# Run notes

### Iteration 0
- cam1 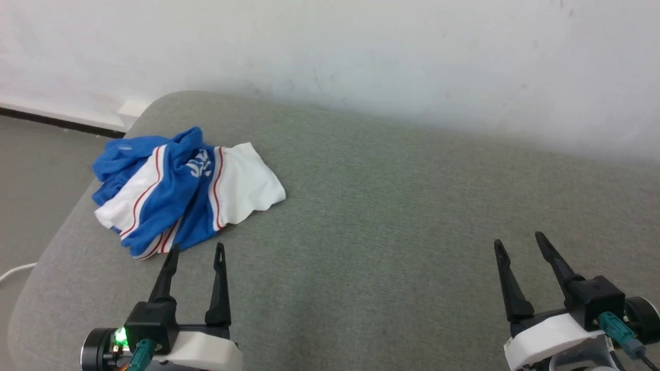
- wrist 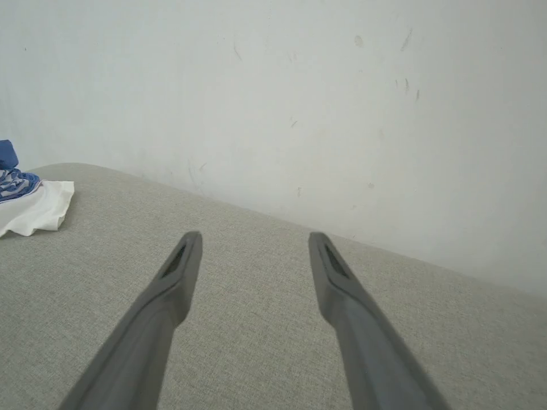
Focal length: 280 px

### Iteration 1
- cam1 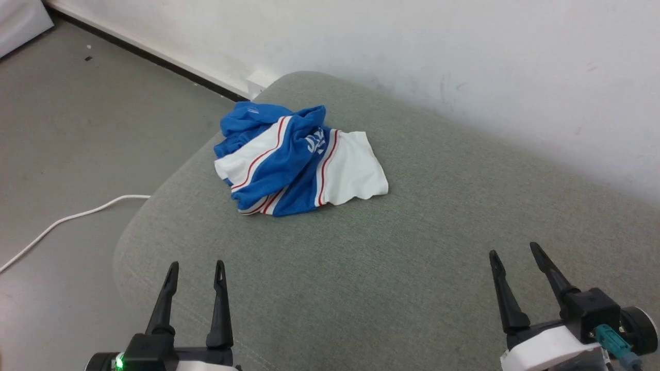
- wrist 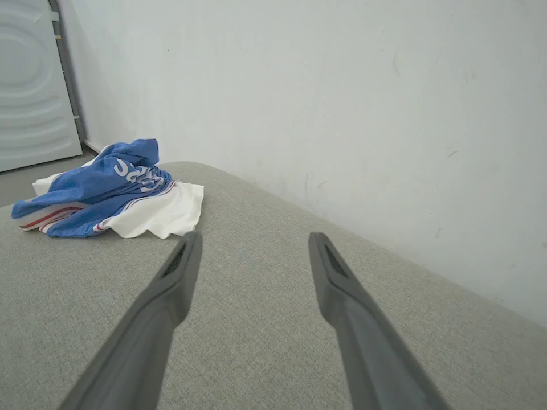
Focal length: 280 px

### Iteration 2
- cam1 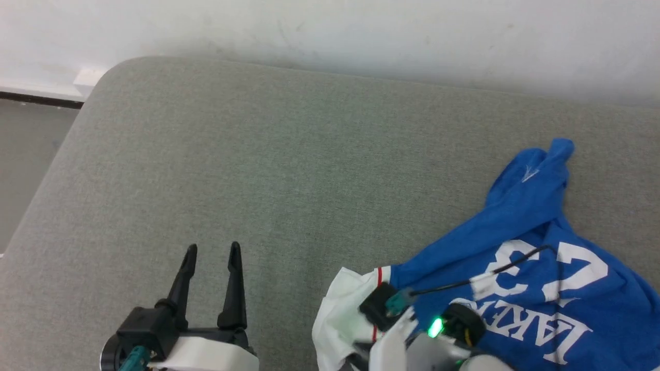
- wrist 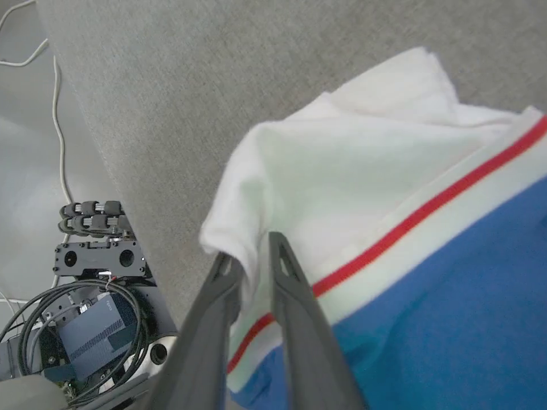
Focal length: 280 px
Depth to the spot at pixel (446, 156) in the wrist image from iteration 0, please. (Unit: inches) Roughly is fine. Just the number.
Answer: 17
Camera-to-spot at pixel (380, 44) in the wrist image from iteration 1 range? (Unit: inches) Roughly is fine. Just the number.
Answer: 17
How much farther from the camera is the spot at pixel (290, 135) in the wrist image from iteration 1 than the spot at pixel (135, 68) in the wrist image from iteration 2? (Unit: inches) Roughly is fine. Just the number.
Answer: 17
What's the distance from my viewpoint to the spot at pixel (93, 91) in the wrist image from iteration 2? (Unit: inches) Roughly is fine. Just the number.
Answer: 7
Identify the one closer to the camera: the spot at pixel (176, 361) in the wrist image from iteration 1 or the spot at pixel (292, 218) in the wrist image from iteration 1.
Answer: spot at pixel (176, 361) in the wrist image from iteration 1
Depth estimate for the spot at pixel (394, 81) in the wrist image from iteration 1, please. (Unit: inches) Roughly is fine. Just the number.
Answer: 17
